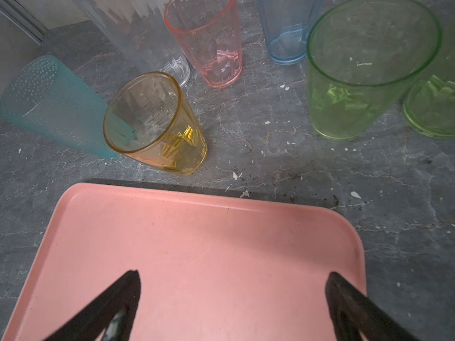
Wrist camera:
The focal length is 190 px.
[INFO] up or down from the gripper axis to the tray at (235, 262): down
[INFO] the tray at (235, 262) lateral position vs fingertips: right by 5 millimetres
